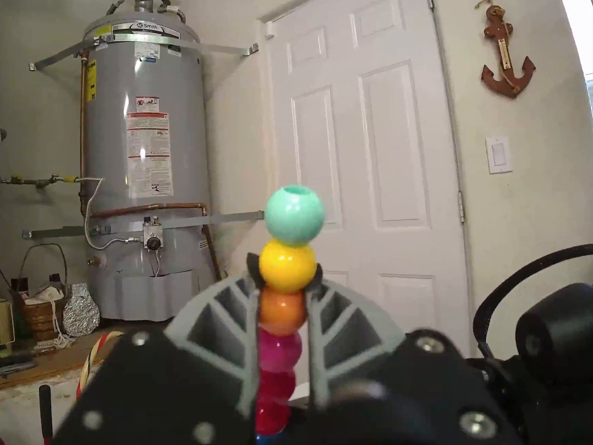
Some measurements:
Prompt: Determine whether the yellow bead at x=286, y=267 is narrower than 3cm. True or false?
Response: true

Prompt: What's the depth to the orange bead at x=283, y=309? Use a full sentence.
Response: In this image, the depth of the orange bead at x=283, y=309 is roughly 9.9cm.

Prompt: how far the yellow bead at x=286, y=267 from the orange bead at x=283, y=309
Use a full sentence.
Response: The orange bead at x=283, y=309 lies at a distance from the yellow bead at x=286, y=267 of about 1.6cm.

